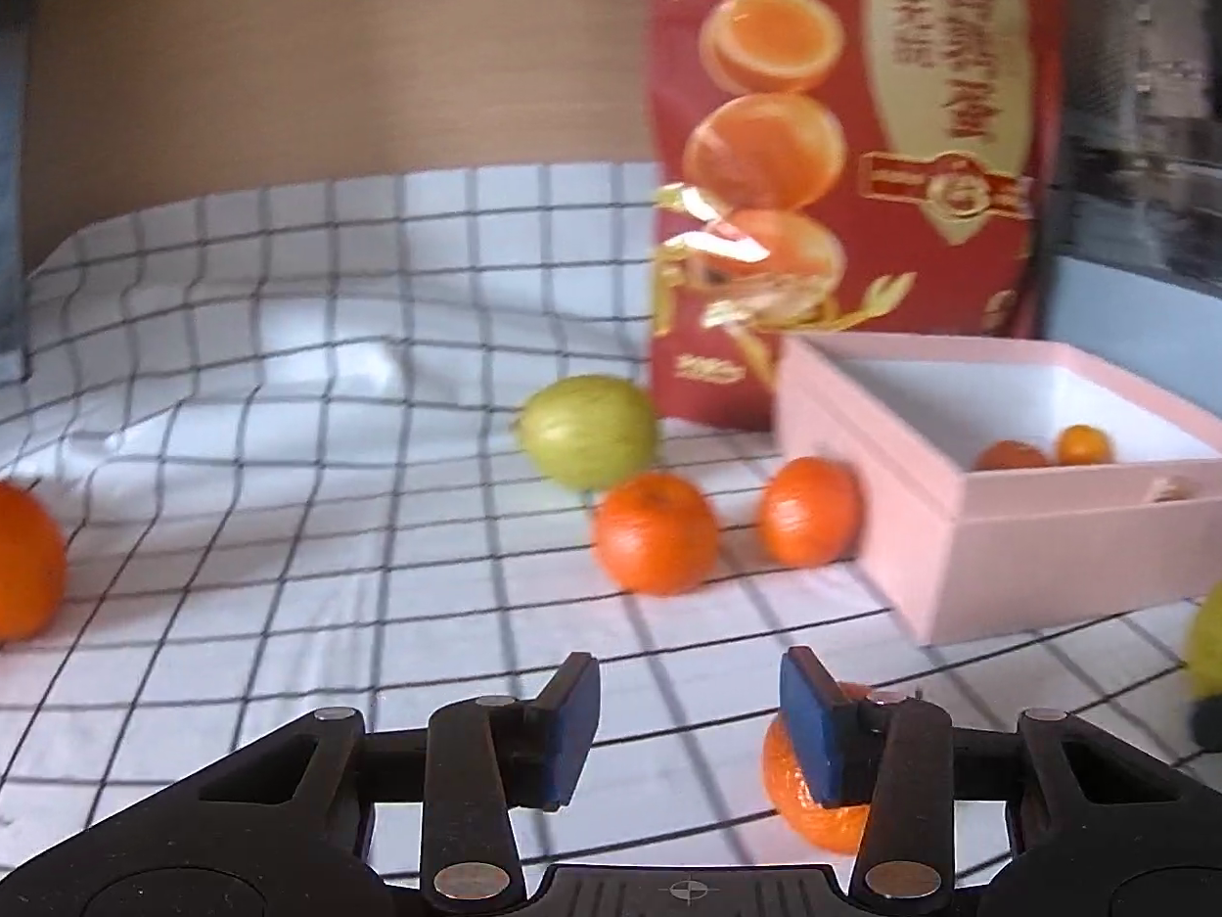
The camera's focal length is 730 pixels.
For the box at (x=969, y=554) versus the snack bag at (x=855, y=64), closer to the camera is the box.
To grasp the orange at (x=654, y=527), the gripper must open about 46 millimeters.
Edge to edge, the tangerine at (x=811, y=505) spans 41 millimeters.
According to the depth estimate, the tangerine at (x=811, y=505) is 280 millimeters from the camera.
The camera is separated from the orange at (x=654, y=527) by 260 millimeters.
